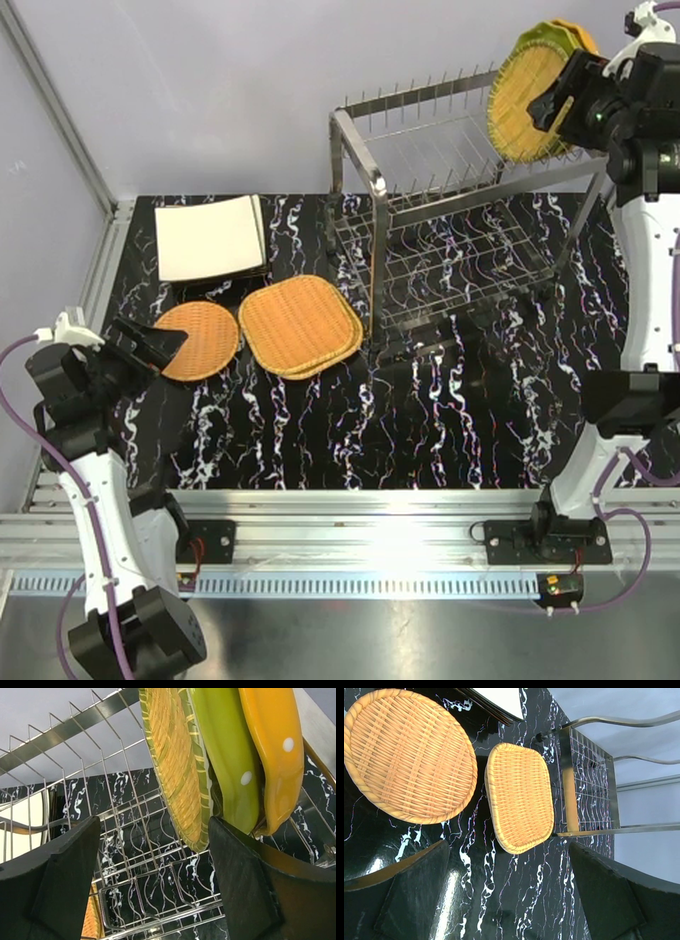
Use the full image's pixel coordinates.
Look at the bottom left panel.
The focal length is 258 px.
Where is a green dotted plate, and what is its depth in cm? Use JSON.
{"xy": [220, 714], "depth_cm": 11.3}
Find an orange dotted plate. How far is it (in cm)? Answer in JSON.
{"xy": [266, 701], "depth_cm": 10.9}
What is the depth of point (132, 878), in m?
0.584
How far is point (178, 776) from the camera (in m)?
0.252
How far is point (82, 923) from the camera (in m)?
0.114
